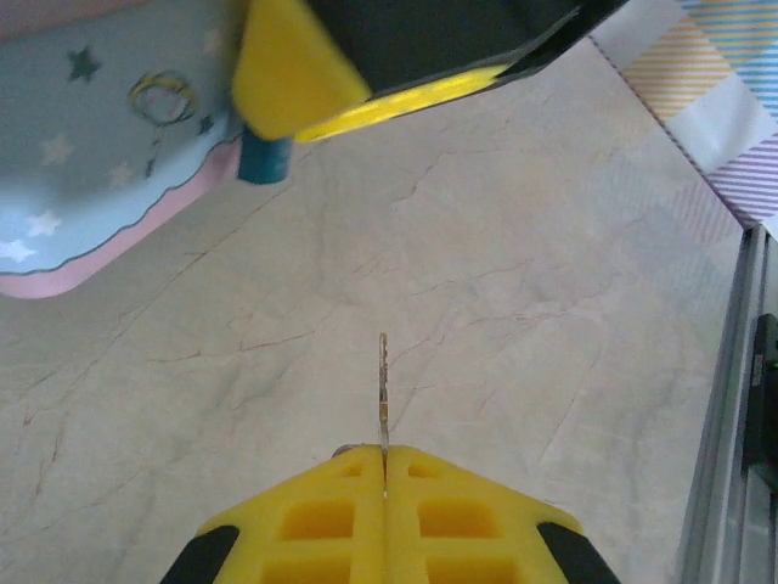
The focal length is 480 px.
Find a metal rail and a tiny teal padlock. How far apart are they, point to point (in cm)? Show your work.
Metal rail: pixel (729, 402), depth ≈ 34.8 cm
Tiny teal padlock: pixel (263, 158), depth ≈ 12.7 cm
Difference across the image ≈ 31.0 cm
Depth difference = 34.8 - 12.7 = 22.1 cm
Distance = √(difference across the image² + depth difference²) = √(31.0² + 22.1²) = 38.1 cm
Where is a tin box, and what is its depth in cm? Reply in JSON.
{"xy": [97, 158], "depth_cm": 10.4}
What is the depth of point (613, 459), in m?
0.251
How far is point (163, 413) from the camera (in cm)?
14.8
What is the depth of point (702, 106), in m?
0.587
